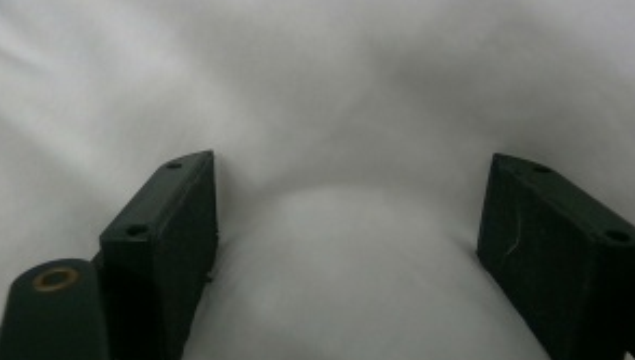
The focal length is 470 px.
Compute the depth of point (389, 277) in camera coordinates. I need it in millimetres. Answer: Maybe 108 millimetres.
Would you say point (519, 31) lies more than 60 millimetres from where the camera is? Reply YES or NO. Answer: YES
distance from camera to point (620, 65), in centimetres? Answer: Close to 11.1 centimetres.
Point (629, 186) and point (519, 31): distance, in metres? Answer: 0.045 metres
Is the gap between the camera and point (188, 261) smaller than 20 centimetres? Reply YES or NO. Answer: YES
